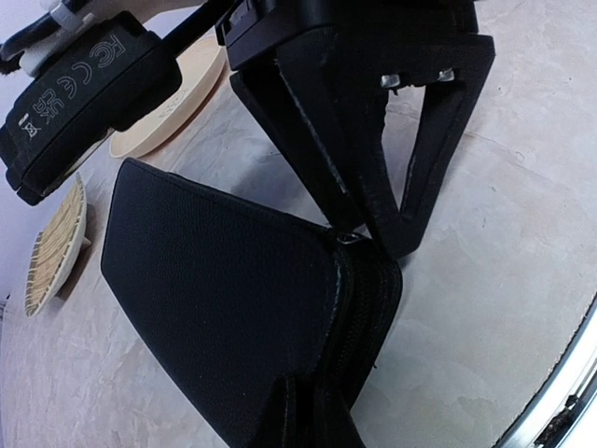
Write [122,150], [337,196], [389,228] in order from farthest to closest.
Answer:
[122,150] → [337,196] → [389,228]

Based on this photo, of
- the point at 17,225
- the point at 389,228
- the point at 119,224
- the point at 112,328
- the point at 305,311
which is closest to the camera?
the point at 305,311

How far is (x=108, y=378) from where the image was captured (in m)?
0.207

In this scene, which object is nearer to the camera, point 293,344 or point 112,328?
point 293,344

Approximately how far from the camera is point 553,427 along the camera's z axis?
0.074 metres

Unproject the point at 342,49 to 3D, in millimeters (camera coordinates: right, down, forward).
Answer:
(10, -42, 71)

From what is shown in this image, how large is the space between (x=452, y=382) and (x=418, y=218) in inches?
2.45

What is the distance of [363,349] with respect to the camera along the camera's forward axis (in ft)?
0.309

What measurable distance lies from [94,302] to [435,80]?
1.049 feet

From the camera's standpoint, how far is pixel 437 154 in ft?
0.322

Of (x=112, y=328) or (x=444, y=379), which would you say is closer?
(x=444, y=379)

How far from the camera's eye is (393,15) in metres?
0.072

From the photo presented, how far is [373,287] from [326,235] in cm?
2.3

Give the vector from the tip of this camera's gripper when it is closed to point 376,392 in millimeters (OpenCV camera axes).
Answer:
(29, 15, 22)

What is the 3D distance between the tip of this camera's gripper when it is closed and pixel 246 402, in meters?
0.024

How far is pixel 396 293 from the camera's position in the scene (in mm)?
114

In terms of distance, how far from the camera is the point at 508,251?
113 millimetres

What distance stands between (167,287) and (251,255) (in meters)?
0.064

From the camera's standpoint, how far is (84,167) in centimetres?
52.2

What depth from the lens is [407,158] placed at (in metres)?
0.160

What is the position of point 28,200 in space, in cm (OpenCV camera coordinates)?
(-6.8, -0.6, 6.3)

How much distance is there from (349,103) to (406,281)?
83 mm

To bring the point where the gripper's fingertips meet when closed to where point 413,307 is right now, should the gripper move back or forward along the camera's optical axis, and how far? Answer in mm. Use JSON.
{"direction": "forward", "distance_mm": 31}

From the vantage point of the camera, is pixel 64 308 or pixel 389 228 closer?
pixel 389 228

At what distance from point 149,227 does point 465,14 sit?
16.8 centimetres

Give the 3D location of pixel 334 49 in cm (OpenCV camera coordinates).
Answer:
(0.8, -4.1, 7.1)

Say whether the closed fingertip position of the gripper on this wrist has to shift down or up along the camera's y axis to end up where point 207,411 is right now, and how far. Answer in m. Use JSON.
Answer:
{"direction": "down", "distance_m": 0.028}
